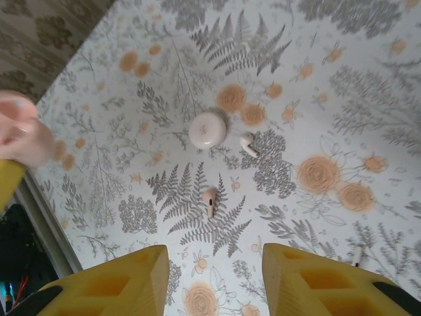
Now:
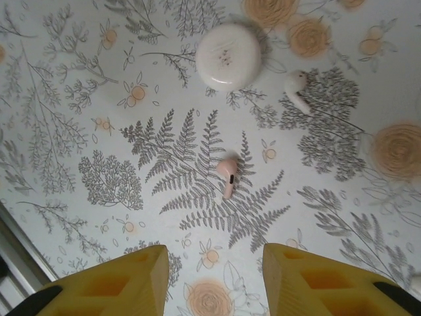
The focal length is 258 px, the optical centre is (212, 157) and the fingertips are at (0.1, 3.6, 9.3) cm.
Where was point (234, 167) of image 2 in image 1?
[213, 195]
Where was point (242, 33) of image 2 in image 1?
[213, 115]
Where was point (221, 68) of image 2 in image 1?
[201, 136]
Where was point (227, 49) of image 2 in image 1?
[204, 124]
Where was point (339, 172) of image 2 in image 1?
[280, 192]
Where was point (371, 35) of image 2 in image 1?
[287, 109]
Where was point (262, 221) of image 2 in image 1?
[234, 233]
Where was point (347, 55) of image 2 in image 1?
[276, 121]
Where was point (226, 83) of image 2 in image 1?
[204, 144]
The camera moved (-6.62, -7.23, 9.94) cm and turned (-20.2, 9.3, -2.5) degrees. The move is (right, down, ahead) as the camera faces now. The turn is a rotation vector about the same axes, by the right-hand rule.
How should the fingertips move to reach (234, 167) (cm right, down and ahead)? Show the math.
Match in image 1: (213, 195)
Lens distortion: small
With the camera's turn undone = (213, 195) rotated by (20.2, -9.3, 2.5) degrees = (170, 102)
Parallax in y = 102 − 167 = -65 px
Pixels from centre = 102 − 157 = -55 px
Depth = (focal length × move down − pixels from centre × move ahead) ÷ parallax = (258 × (-7.23) − (-55) × 9.94) ÷ (-65) = (-1865.34 − (-546.7)) ÷ (-65) = -1318.64 ÷ (-65) = 20.3 cm
Right of the camera = (x − centre x) × depth ÷ focal length = (234 − 212) × 20.3 ÷ 258 = 1.7 cm
Down from the camera = (y − centre y) × depth ÷ focal length = (167 − 157) × 20.3 ÷ 258 = 0.8 cm
From the fingertips = (right, down, depth) − fingertips = (1.7, 0.8, 20.3) − (0.1, 3.6, 9.3) = (1.6, -2.8, 11.0) cm
If I closed now, would that point be between the fingertips? no
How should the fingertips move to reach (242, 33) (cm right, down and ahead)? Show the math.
Match in image 1: (213, 115)
Lens distortion: small
With the camera's turn undone = (213, 115) rotated by (20.2, -9.3, 2.5) degrees = (172, 9)
Parallax in x = 172 − 242 = -70 px
Pixels from centre = 172 − 212 = -40 px
Depth = (focal length × move right − pixels from centre × move ahead) ÷ parallax = (258 × (-6.62) − (-40) × 9.94) ÷ (-70) = (-1707.96 − (-397.6)) ÷ (-70) = -1310.36 ÷ (-70) = 18.7 cm
Right of the camera = (x − centre x) × depth ÷ focal length = (242 − 212) × 18.7 ÷ 258 = 2.2 cm
Down from the camera = (y − centre y) × depth ÷ focal length = (33 − 157) × 18.7 ÷ 258 = -9.0 cm
From the fingertips = (right, down, depth) − fingertips = (2.2, -9.0, 18.7) − (0.1, 3.6, 9.3) = (2.1, -12.6, 9.4) cm
If I closed now, would that point be between the fingertips? no
